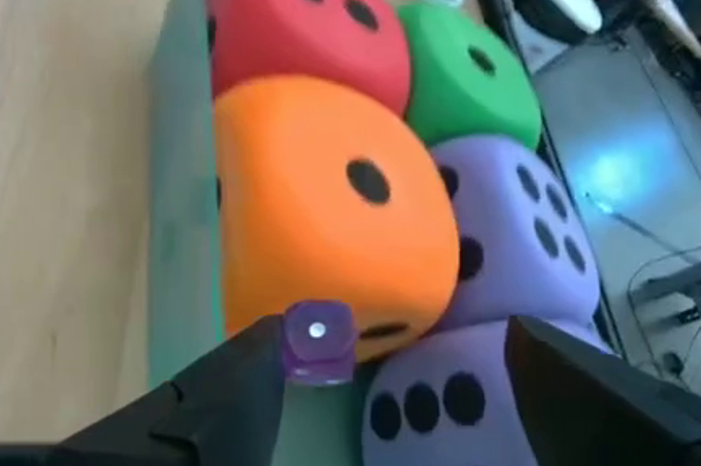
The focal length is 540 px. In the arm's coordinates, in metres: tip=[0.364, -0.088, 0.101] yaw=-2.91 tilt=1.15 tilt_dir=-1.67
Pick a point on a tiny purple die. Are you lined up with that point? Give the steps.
Tiny purple die: pixel (316, 343)
Going straight down, the gripper lands at: (200, 462)
Gap right in the picture ~ -0.016 m, ignoring height (the point only appears right of the landing spot because of the viewpoint)
Gap up in the picture ~ -0.004 m
Picture right, in the arm's axes = (cos(yaw), sin(yaw)) = (cos(-2.91), sin(-2.91)) = (-0.973, -0.230)
Picture up, in the arm's axes = (-sin(yaw), cos(yaw)) = (0.230, -0.973)
Move = gap right * picture right + gap up * picture up = -0.016 * (-0.973, -0.230) + (-0.004) * (0.230, -0.973) = (0.015, 0.008) m
Target = tip + move = (0.364, -0.088) + (0.015, 0.008) = (0.379, -0.080) m
Distance to move = sqrt(0.015**2 + 0.008**2) = 0.017 m
Lined up (within 0.02 m)? 0.017 < 0.02, so yes
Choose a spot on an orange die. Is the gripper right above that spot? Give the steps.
Orange die: pixel (334, 196)
Going straight down, the gripper lands at: (200, 462)
Gap right in the picture ~ -0.004 m
Gap up in the picture ~ 0.053 m
Picture right, in the arm's axes = (cos(yaw), sin(yaw)) = (cos(-2.91), sin(-2.91)) = (-0.973, -0.230)
Picture up, in the arm's axes = (-sin(yaw), cos(yaw)) = (0.230, -0.973)
Move = gap right * picture right + gap up * picture up = -0.004 * (-0.973, -0.230) + 0.053 * (0.230, -0.973) = (0.016, -0.051) m
Target = tip + move = (0.364, -0.088) + (0.016, -0.051) = (0.380, -0.139) m
Distance to move = sqrt(0.016**2 + (-0.051)**2) = 0.053 m
Lined up (within 0.02 m)? 0.053 >= 0.02, so no
